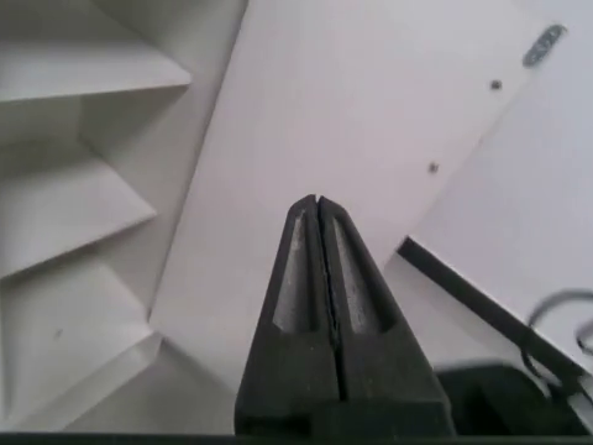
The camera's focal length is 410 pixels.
**Question:** Tell me how far into the scene the spot at pixel <519, 147> sits, measured from the camera. Give it in centimeters. No need to be exact.
**Answer:** 88 centimetres.

**Question:** how far the spot at pixel <536, 163> from the spot at pixel <531, 246>
Give it in centimeters. No need to be exact.
**Answer:** 19 centimetres.

**Question:** Which is more close to camera, the spot at pixel <492, 328> or the spot at pixel <571, 210>?
**Answer:** The spot at pixel <571, 210>.

**Question:** Give me the depth of the spot at pixel <444, 289>. Give it in centimeters. No need to be exact.
**Answer:** 106 centimetres.

**Question:** camera to the spot at pixel <531, 246> distance pls
Give it in centimeters. No need to be exact.
**Answer:** 92 centimetres.

**Question:** From this vantage point, how far off is the spot at pixel <568, 55>? Give it in centimeters. No need to be exact.
**Answer:** 80 centimetres.

